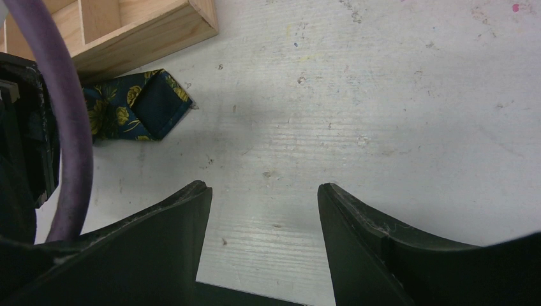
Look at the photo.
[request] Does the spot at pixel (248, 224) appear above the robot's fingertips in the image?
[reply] no
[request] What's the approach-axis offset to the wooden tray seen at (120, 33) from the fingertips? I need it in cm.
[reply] 15 cm
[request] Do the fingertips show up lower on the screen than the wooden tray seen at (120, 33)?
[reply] yes
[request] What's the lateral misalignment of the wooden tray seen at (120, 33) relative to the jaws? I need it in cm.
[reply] 12 cm to the left
